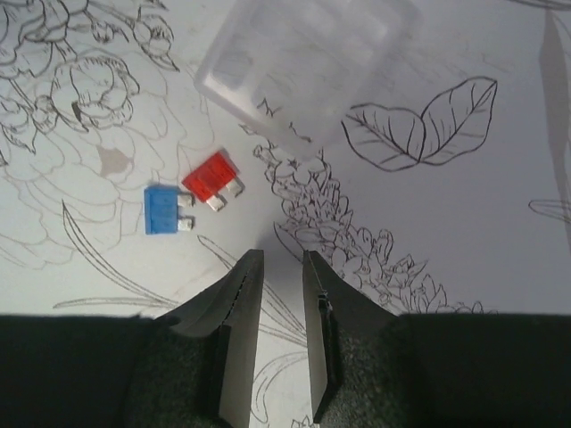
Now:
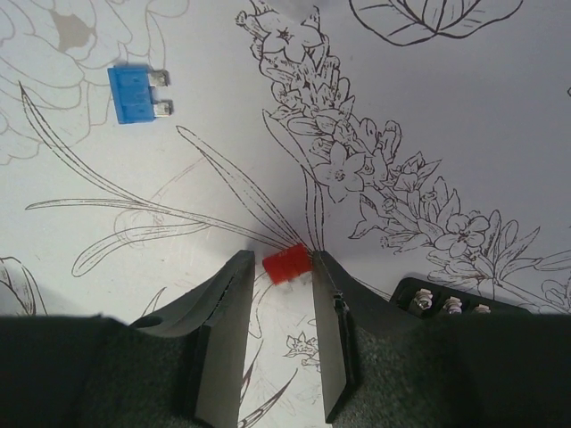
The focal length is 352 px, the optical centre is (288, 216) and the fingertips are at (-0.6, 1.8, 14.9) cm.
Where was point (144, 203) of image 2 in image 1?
[164, 301]
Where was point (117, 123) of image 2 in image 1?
[144, 234]
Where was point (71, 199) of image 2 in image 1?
[97, 298]
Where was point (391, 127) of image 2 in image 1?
[384, 234]
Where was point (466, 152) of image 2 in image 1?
[448, 254]
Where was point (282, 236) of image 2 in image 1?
[289, 328]
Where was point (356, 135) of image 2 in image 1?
[354, 241]
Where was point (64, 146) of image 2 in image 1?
[96, 253]
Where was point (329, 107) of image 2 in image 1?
[331, 219]
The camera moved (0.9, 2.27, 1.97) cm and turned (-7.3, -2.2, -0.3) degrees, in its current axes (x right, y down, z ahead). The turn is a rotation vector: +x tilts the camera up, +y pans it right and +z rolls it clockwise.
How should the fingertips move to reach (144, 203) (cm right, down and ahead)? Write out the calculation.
In image 1: (164, 301)
Lens distortion: small
Corrected for the turn = (164, 301) rotated by (7.3, 2.2, 0.3) degrees = (181, 253)
Disparity in y = 253 - 203 = 50 px
Pixels from centre = 253 - 216 = 37 px
Depth = (focal length · move down - pixels from centre · move ahead) / disparity = (352 · 2.27 - 37 · 1.97) / 50 = (799.04 - 72.89) / 50 = 726.15 / 50 = 14.5 cm
Right of the camera = (x - centre x) · depth / focal length = (144 - 288) · 14.5 / 352 = -5.9 cm
Down from the camera = (y - centre y) · depth / focal length = (203 - 216) · 14.5 / 352 = -0.5 cm
From the fingertips = (right, down, depth) - fingertips = (-5.9, -0.5, 14.5) - (-0.6, 1.8, 14.9) = (-5.3, -2.3, -0.4) cm
Between the fingers? no
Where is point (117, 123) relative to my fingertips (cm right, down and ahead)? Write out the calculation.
In image 1: (144, 234)
Lens distortion: small
Corrected for the turn = (144, 234) rotated by (7.3, 2.2, 0.3) degrees = (159, 188)
Disparity in y = 188 - 123 = 65 px
Pixels from centre = 188 - 216 = -28 px
Depth = (focal length · move down - pixels from centre · move ahead) / disparity = (352 · 2.27 - (-28) · 1.97) / 65 = (799.04 - (-55.16)) / 65 = 854.2 / 65 = 13.1 cm
Right of the camera = (x - centre x) · depth / focal length = (117 - 288) · 13.1 / 352 = -6.4 cm
Down from the camera = (y - centre y) · depth / focal length = (123 - 216) · 13.1 / 352 = -3.5 cm
From the fingertips = (right, down, depth) - fingertips = (-6.4, -3.5, 13.1) - (-0.6, 1.8, 14.9) = (-5.8, -5.3, -1.8) cm
Between the fingers? no
